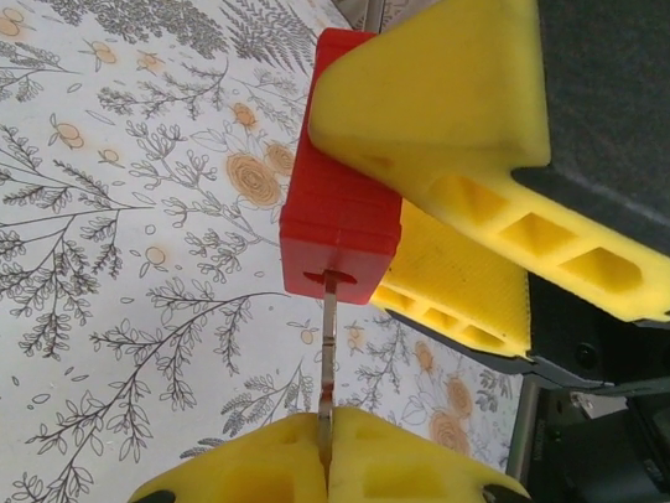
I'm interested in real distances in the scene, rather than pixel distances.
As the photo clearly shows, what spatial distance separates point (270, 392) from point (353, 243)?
0.522ft

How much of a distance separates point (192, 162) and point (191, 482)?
8.71 inches

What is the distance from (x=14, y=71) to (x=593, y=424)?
1.370ft

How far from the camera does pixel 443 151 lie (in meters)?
0.065

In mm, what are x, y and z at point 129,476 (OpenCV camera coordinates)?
(-71, 77, 161)

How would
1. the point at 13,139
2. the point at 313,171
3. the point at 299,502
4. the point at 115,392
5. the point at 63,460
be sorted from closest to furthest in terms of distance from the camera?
1. the point at 299,502
2. the point at 313,171
3. the point at 63,460
4. the point at 115,392
5. the point at 13,139

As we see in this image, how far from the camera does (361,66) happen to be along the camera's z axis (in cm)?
7.9

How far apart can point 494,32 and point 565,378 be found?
0.286ft

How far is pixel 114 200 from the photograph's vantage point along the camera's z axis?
214 mm

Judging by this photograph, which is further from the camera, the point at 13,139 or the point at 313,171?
the point at 13,139

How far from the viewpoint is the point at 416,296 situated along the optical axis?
11.7cm

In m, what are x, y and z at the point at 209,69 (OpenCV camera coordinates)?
(-0.084, -0.122, 0.321)

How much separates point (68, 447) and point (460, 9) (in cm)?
16.6

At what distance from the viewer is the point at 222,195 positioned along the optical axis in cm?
26.7

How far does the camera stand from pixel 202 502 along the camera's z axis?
61mm

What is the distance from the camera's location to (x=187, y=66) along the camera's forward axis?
30.6 centimetres

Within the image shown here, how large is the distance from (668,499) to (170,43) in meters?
0.436

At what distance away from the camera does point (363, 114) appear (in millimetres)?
74

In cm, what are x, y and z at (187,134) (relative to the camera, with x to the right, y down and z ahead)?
(-8.4, -6.7, 27.3)

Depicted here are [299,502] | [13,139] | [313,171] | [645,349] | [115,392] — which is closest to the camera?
[299,502]

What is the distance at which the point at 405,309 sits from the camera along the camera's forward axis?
0.414 ft

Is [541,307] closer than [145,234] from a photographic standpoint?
Yes

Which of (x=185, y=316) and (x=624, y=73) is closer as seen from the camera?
(x=624, y=73)
